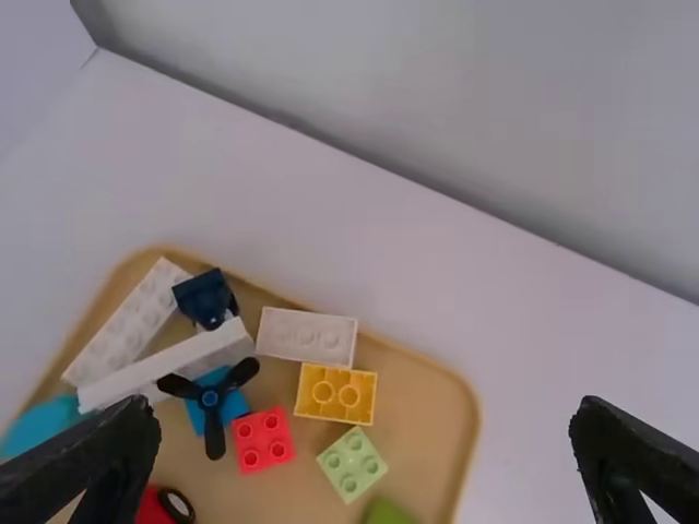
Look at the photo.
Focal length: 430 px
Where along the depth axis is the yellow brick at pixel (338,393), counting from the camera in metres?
0.266m

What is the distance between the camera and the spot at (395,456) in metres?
0.275m

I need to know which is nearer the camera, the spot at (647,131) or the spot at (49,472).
the spot at (49,472)

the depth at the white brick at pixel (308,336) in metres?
0.283m

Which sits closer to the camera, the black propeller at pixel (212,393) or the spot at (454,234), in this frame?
the black propeller at pixel (212,393)

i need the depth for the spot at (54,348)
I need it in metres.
0.283m

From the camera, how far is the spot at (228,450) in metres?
0.269m

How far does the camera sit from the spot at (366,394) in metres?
0.267m

